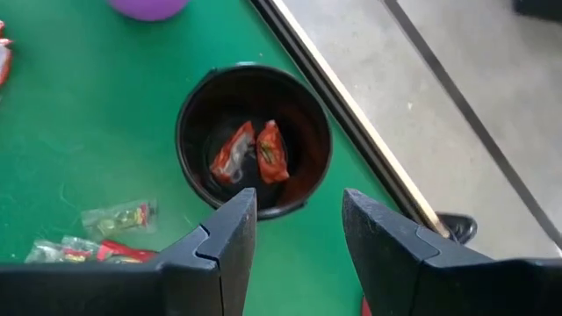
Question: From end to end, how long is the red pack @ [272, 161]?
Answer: 7.1 cm

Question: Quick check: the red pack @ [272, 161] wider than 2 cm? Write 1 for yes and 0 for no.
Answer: 1

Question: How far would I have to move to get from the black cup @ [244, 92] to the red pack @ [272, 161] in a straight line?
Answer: 9.4 cm

